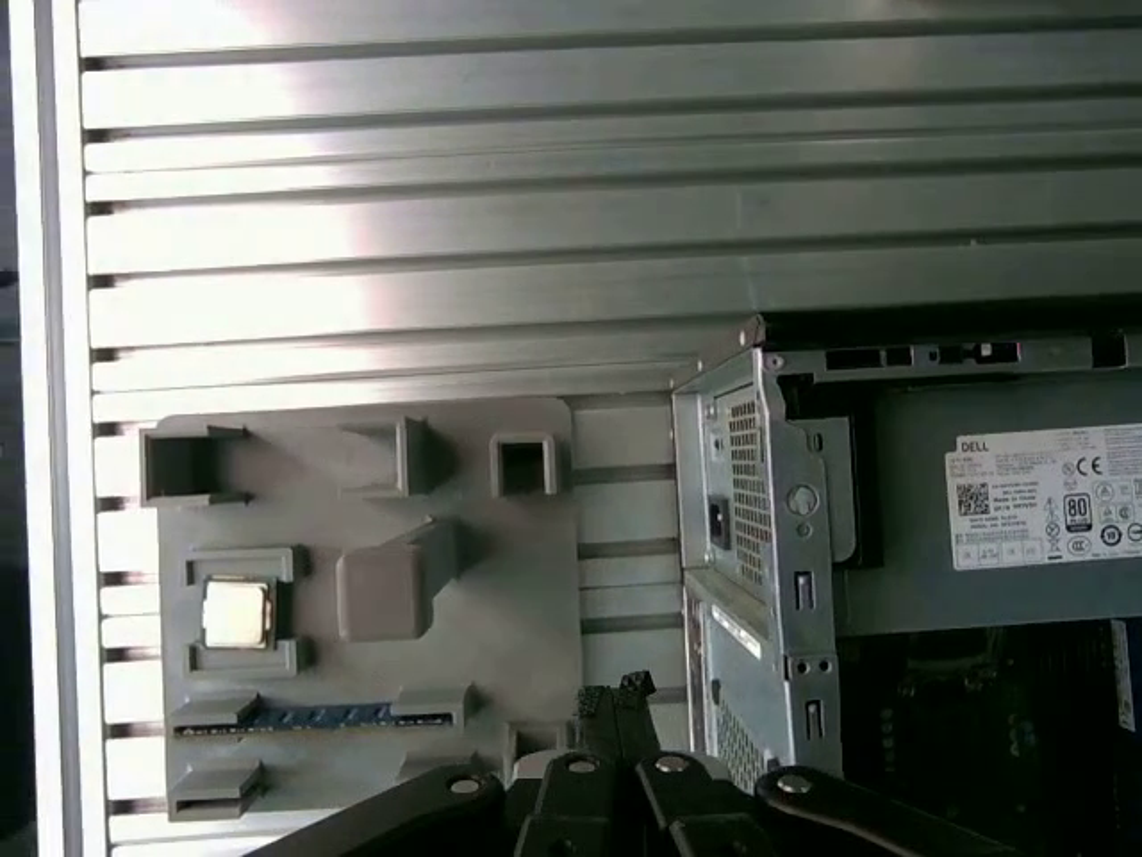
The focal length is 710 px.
**Does the cpu at pixel column 238, row 615 measure more than 1 inch in width?**
yes

**With the wrist camera held in place, toward which side should the fixture pocket at pixel column 238, row 557 be moved to centre it horizontally in the image?**
right

**Right or left? Which way must the cpu at pixel column 238, row 615 be moved for it to appear horizontally centred in the photo?**
right

